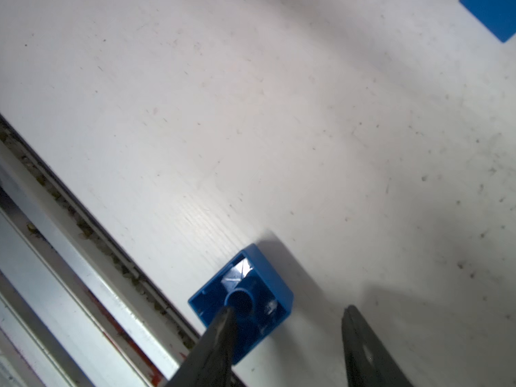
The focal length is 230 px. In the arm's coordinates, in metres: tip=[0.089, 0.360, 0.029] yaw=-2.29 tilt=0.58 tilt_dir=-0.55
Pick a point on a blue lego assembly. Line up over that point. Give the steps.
Blue lego assembly: at (504, 6)
Where the gripper would land: (295, 299)
Error right in the image ≈ 0.099 m
Error up in the image ≈ 0.131 m
Image right, in the arm's axes = (cos(yaw), sin(yaw)) = (cos(-2.29), sin(-2.29)) = (-0.659, -0.752)
Image up, in the arm's axes = (-sin(yaw), cos(yaw)) = (0.752, -0.659)
Move = error right × image right + error up × image up = 0.099 × (-0.659, -0.752) + 0.131 × (0.752, -0.659) = (0.033, -0.161) m
New position = tip + move = (0.089, 0.360) + (0.033, -0.161) = (0.122, 0.199) m
Distance to move = √(0.033² + (-0.161)²) = 0.164 m
Lined up before moving (within 0.02 m)? 0.164 ≥ 0.02, so no
